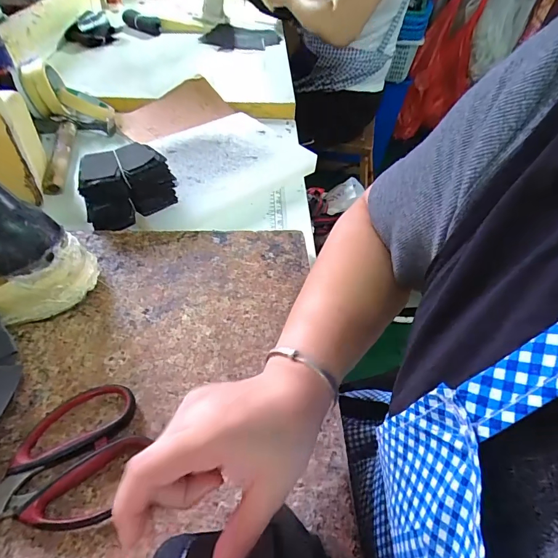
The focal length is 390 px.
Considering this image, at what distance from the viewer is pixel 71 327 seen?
0.374 metres

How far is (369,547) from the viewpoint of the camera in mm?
330

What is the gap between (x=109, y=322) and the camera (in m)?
0.383

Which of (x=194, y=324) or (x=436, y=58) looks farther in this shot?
(x=436, y=58)

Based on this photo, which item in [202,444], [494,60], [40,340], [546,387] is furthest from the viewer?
[494,60]

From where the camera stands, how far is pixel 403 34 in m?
1.309

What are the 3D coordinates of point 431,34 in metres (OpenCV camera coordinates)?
(0.593, -0.950, 1.509)

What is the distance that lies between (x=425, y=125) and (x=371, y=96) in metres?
0.942

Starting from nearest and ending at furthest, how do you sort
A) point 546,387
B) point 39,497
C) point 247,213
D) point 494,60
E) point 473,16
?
1. point 546,387
2. point 39,497
3. point 247,213
4. point 473,16
5. point 494,60

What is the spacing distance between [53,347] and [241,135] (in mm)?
441

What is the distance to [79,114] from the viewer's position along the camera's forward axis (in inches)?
25.88

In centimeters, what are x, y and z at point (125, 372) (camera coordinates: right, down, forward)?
(-13.7, 8.4, 34.8)

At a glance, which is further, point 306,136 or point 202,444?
point 306,136

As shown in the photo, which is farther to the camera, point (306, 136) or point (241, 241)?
point (306, 136)

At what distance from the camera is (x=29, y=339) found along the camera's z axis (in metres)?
0.362

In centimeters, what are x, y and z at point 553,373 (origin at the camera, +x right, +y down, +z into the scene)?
(9.7, 3.3, 13.7)

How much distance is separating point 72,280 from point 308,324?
0.769 ft

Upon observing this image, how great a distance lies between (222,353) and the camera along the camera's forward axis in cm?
36.8

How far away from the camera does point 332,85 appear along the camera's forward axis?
1127 mm

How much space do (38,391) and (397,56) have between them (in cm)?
153.0

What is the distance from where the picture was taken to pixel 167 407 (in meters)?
0.329

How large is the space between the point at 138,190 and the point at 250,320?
0.220m

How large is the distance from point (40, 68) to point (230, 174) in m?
0.359
